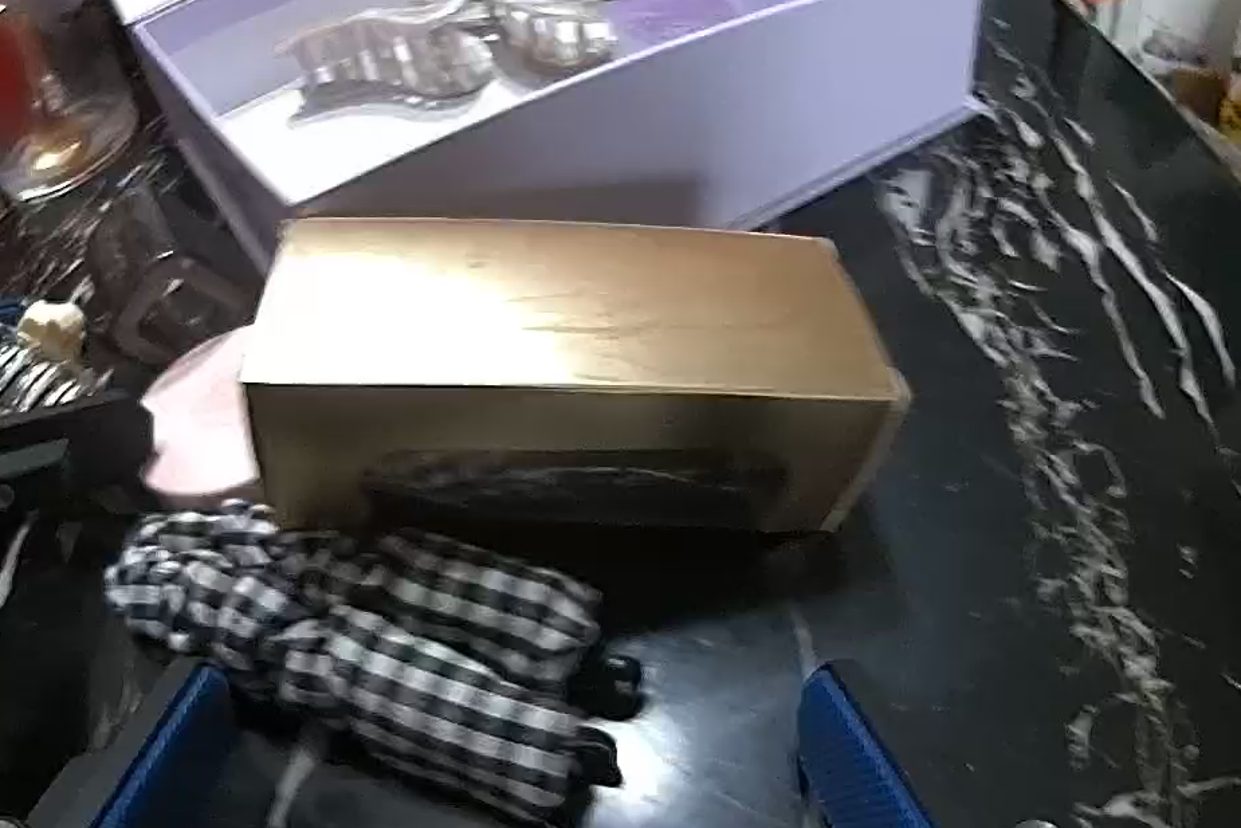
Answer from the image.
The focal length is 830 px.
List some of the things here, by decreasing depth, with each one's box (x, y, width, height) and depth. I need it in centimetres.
1. pink round object: [142, 327, 116, 180], 15.7 cm
2. black white gingham bow: [105, 503, 495, 314], 11.9 cm
3. gold box: [243, 217, 667, 316], 11.8 cm

